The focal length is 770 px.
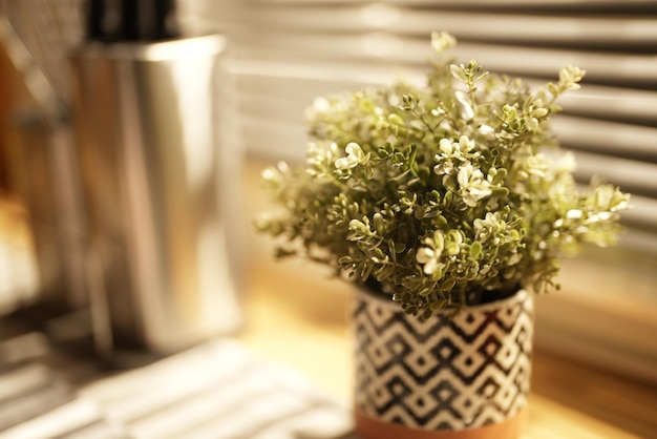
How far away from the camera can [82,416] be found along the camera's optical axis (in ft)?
2.33

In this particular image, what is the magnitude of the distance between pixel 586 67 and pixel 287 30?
0.44m

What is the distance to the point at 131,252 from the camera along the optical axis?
0.80 meters

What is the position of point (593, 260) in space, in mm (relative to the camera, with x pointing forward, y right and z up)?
(795, 273, -43)

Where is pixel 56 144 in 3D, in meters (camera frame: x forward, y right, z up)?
(0.90, -0.32, 0.09)

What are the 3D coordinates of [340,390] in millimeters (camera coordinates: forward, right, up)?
(767, 12, -170)

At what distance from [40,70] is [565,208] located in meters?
0.60

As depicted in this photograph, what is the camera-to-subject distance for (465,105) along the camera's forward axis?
0.54 metres

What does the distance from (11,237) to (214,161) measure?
518mm

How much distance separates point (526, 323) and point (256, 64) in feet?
2.09

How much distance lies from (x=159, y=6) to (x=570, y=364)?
0.57 metres

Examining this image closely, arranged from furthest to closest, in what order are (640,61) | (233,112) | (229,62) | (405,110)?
(233,112), (229,62), (640,61), (405,110)

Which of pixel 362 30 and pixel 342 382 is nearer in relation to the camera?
pixel 342 382

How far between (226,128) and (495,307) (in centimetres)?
38

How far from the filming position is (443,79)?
62 centimetres

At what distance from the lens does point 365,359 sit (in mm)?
634

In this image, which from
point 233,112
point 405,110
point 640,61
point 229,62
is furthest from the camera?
point 233,112

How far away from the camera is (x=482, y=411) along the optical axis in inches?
23.6

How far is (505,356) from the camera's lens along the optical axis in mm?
595

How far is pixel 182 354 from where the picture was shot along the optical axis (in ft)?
2.75

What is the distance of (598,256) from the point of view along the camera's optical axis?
79cm

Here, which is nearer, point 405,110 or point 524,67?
point 405,110
